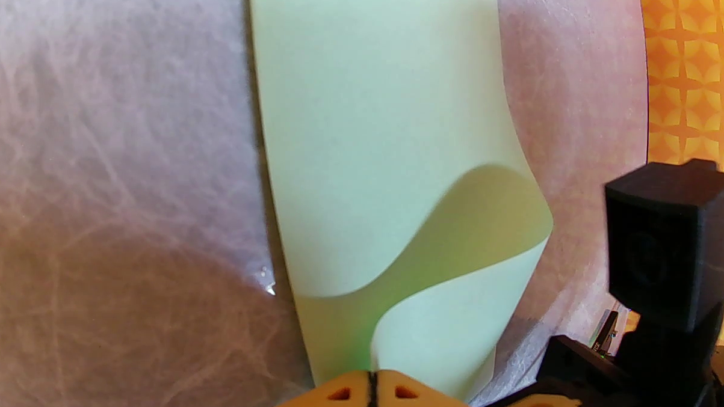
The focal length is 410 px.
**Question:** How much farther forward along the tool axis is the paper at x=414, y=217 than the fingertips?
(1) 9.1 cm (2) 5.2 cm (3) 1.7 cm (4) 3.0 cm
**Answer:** (4)

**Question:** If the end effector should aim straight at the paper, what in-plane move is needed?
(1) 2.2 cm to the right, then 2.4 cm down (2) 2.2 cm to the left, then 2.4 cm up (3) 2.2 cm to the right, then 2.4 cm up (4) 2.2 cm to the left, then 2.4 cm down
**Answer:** (3)

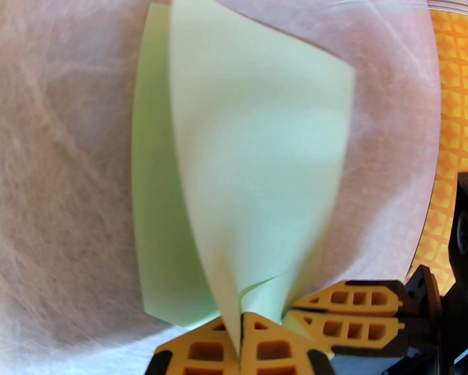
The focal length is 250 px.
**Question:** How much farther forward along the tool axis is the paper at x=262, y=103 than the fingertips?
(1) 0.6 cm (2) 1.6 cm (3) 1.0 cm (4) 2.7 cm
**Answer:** (4)

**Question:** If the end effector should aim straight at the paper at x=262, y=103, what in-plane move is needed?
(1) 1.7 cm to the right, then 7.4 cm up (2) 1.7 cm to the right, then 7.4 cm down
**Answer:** (1)

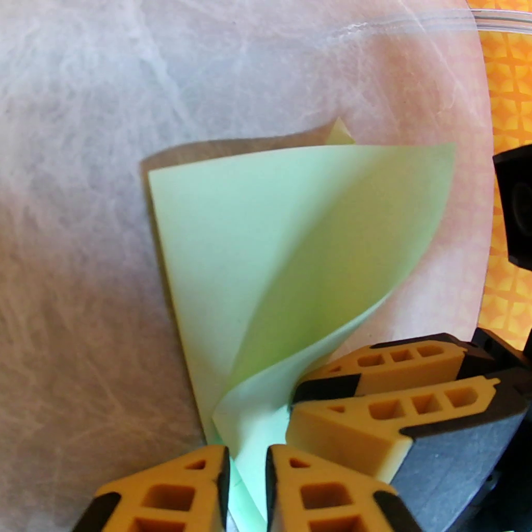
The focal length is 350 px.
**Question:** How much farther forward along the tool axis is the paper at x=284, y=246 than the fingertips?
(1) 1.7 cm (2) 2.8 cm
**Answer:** (2)

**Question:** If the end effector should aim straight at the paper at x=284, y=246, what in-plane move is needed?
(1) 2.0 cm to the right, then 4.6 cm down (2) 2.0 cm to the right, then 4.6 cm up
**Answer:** (2)

